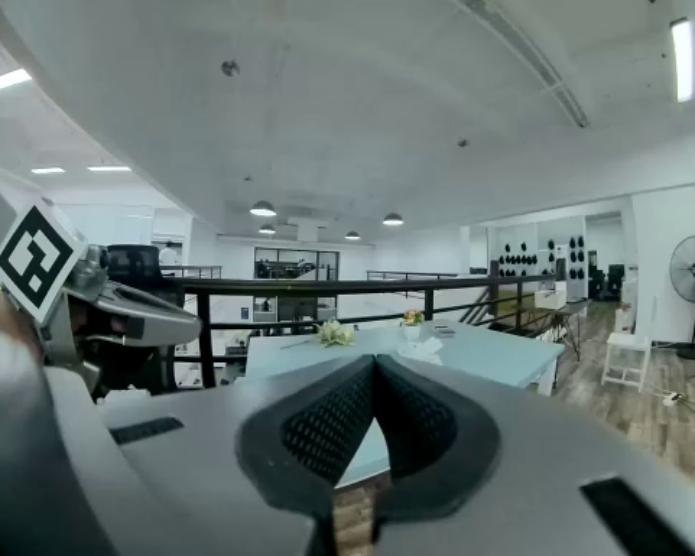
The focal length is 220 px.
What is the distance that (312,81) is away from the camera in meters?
2.09

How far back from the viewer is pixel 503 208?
3.20 m

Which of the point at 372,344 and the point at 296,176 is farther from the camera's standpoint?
the point at 296,176

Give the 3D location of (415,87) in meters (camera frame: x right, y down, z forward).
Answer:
(0.795, -2.426, 2.061)

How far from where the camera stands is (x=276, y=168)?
4.29 m

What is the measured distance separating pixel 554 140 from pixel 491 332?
368.9cm

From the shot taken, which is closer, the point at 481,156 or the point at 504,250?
the point at 481,156

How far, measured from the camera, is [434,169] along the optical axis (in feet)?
13.42

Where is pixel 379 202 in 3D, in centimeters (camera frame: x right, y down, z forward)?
(88.1, -214.6, 591.9)

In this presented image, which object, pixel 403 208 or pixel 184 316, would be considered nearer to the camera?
pixel 184 316

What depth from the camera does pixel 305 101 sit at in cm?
245.6

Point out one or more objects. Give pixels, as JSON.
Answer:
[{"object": "fan", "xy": [694, 273]}]

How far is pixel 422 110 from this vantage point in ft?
8.07

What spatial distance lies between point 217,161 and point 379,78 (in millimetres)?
3522

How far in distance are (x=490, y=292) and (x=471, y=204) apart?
6.094 feet

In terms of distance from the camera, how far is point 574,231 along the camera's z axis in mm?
3109

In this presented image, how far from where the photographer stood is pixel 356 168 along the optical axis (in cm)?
424.9

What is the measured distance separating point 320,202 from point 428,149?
3.51 meters
